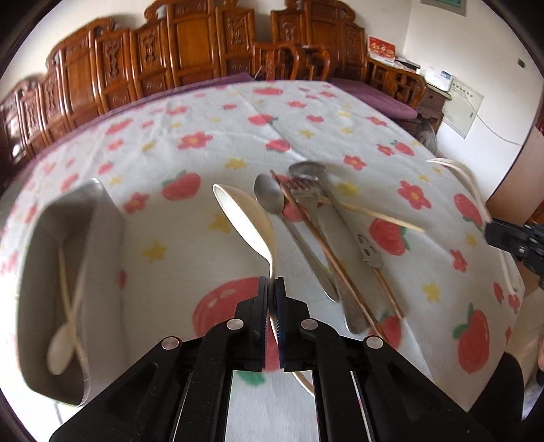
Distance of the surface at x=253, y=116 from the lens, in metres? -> 0.339 m
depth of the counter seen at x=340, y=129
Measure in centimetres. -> 32.9 cm
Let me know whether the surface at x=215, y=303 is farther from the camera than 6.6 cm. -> Yes
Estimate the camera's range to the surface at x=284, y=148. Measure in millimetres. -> 276 mm
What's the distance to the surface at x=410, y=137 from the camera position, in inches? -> 14.1 in
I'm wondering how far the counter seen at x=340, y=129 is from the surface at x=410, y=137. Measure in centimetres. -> 19.3 cm
